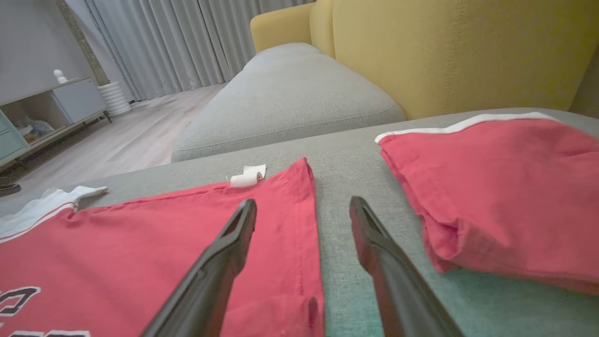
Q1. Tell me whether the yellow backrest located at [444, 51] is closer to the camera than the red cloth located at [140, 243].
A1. Nope

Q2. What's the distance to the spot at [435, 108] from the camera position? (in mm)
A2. 456

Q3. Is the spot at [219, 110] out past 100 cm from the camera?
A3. Nope

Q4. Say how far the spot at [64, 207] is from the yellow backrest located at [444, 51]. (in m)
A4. 0.601

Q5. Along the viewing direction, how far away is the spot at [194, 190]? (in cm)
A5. 22.8

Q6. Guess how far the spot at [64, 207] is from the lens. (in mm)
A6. 251

